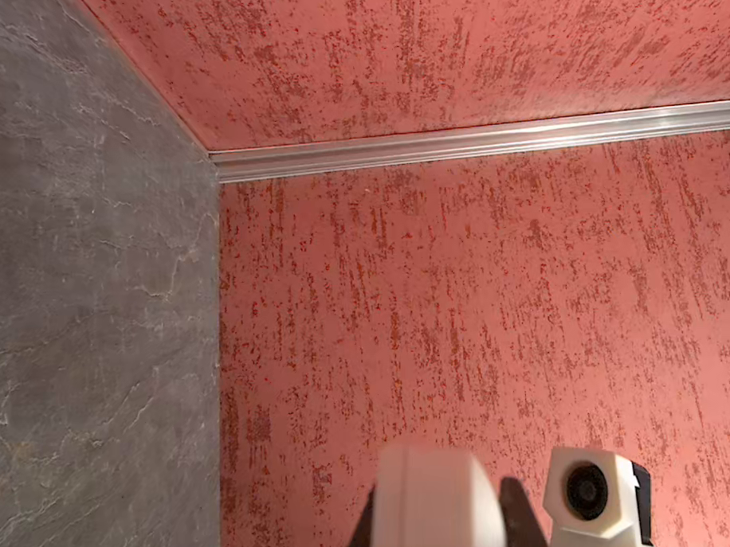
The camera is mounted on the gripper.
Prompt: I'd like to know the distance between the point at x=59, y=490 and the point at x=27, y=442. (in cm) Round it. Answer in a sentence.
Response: In the real scene, the point at x=59, y=490 and the point at x=27, y=442 are separated by 5 centimetres, point to point.

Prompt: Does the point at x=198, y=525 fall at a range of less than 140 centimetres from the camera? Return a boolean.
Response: True

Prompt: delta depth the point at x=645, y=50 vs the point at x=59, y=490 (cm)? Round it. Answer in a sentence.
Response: The extra depth of the point at x=645, y=50 over the point at x=59, y=490 is 20 centimetres.

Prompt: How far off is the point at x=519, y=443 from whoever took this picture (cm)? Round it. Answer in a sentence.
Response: As far as I can tell, the point at x=519, y=443 is 73 centimetres from the camera.

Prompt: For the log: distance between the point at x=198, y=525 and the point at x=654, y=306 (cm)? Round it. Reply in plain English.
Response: Straight-line distance, the point at x=198, y=525 to the point at x=654, y=306: 63 centimetres.

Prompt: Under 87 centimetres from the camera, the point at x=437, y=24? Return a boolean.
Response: True

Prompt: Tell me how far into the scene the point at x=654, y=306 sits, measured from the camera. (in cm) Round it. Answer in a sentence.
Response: The range from the camera to the point at x=654, y=306 is 75 centimetres.

